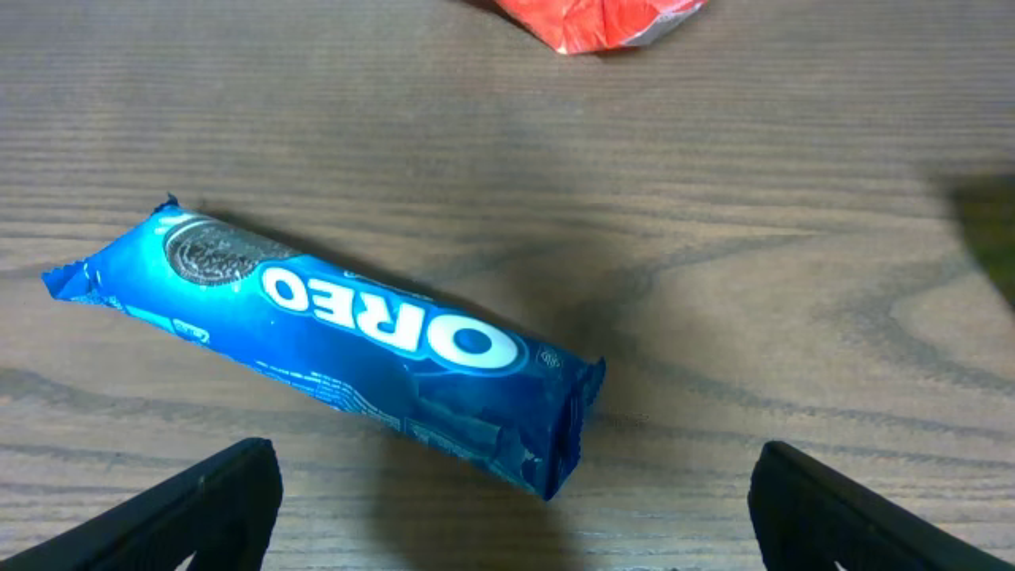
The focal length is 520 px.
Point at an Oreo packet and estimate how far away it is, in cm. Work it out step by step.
Position in the image: (383, 351)
Edges: (115, 242), (580, 433)
Apparent size = √((580 - 115)² + (433 - 242)²) = 503 px
Physical size ≈ 16.9 cm
Depth = focal length · physical size / apparent size = 520 · 16.9 / 503 = 17.5 cm
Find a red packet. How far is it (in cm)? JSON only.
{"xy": [608, 34], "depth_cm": 23.2}
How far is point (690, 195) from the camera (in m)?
0.223
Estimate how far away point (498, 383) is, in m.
0.159
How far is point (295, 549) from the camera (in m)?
0.178
